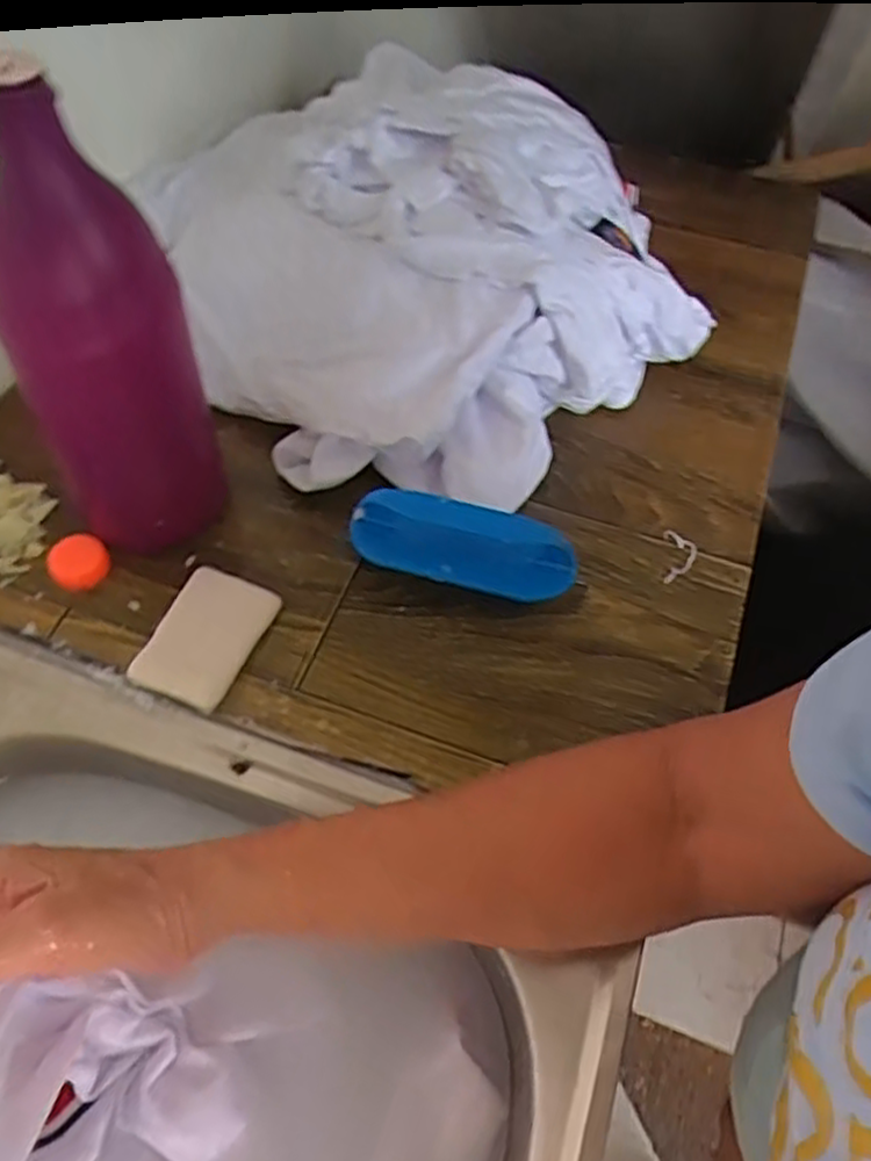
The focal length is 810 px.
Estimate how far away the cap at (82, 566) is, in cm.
46.5
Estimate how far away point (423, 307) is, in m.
0.484
